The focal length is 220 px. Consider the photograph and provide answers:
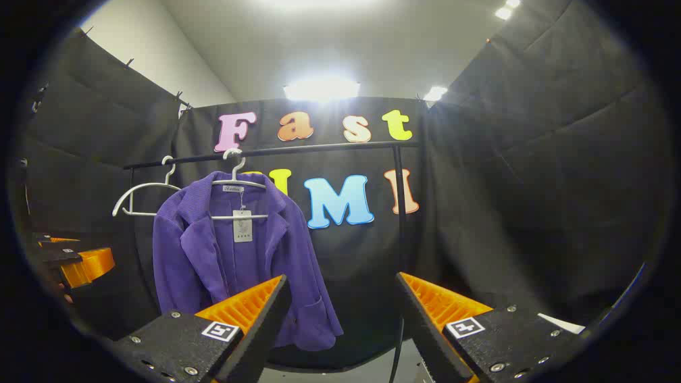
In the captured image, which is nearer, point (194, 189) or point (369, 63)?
point (194, 189)

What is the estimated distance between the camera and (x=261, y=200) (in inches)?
21.49

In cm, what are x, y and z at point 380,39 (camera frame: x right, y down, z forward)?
(46.2, -198.2, 189.1)

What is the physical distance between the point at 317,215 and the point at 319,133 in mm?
587

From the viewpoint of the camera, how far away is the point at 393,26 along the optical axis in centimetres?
163.4

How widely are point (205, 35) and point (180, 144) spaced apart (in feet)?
5.552

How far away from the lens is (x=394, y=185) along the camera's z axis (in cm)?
122.3

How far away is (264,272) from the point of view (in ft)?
1.707

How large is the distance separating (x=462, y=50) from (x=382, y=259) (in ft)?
9.714

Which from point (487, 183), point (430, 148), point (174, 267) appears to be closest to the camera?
point (174, 267)

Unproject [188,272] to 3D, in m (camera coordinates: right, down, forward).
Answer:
(-0.332, 0.210, 0.359)

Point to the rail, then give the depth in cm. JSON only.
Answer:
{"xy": [273, 150], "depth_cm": 50.3}

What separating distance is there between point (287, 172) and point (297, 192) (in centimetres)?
14.6

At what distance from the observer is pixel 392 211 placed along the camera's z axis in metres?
1.166

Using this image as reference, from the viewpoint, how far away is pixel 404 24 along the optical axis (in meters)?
1.592

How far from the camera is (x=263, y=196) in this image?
54.6 cm

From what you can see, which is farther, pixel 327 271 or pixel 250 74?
pixel 250 74

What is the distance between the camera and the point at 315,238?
107.6 cm
